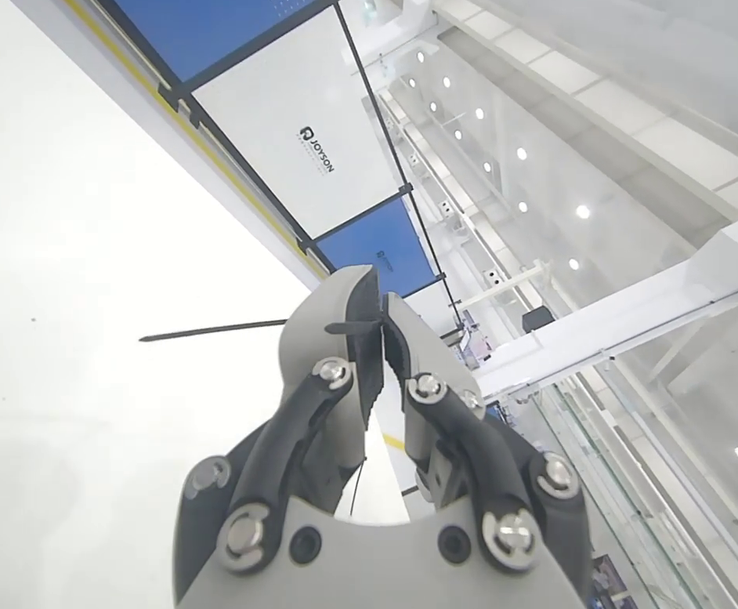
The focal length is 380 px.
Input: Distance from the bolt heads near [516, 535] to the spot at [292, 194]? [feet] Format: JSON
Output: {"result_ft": 7.9}
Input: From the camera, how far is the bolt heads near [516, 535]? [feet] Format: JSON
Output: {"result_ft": 0.2}
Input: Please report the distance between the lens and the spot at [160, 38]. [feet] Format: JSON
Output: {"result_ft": 5.7}
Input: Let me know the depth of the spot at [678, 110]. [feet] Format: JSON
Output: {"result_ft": 9.3}
